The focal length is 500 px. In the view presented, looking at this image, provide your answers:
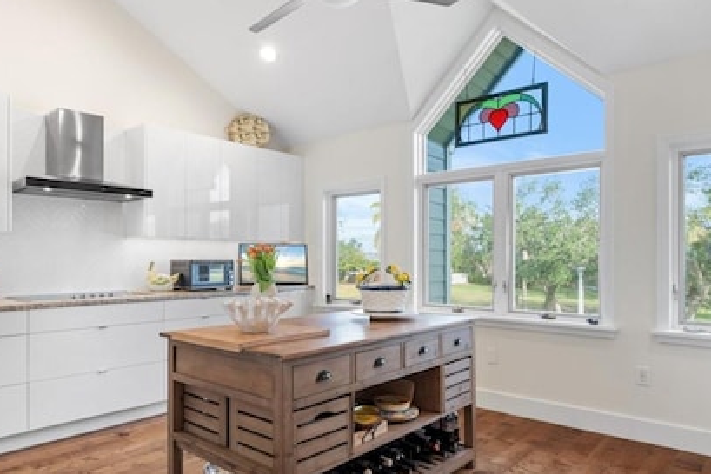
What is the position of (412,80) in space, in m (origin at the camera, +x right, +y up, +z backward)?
(0.43, 1.28, -4.39)

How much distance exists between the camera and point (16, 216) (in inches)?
136

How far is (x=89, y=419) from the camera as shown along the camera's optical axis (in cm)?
320

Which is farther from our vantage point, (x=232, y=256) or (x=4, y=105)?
(x=232, y=256)

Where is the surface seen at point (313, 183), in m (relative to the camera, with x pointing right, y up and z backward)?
(-0.48, 0.57, -5.42)

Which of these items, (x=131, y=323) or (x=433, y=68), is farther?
(x=433, y=68)

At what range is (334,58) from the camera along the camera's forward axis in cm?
435

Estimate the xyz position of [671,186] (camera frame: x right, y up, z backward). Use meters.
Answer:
(1.96, 0.30, -3.57)

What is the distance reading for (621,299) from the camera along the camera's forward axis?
12.0ft

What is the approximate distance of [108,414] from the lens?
3.30m

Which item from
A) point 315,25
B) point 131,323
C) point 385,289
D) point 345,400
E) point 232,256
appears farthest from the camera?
point 232,256

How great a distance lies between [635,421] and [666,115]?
1974 millimetres

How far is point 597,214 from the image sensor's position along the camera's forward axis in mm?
3899

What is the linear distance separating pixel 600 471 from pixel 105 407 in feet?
10.2

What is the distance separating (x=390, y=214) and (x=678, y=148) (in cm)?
213

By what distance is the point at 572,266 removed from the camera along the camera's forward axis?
3988 millimetres

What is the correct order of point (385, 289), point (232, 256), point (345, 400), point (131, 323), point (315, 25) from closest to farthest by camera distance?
point (345, 400) → point (385, 289) → point (131, 323) → point (315, 25) → point (232, 256)

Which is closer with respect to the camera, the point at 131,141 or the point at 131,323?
the point at 131,323

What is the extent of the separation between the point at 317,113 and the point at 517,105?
181 cm

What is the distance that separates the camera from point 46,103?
3.72 m

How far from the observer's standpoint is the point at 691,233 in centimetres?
358

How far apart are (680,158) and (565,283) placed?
1.06 m

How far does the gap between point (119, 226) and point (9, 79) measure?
1368 mm
